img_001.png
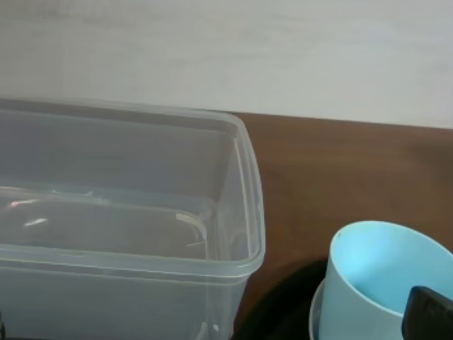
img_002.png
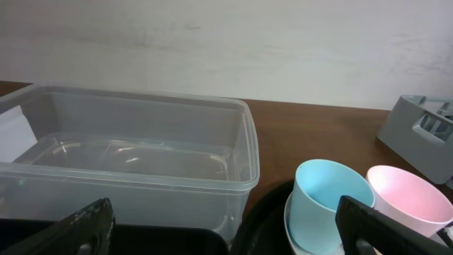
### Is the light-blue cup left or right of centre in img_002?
right

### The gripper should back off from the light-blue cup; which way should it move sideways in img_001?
left

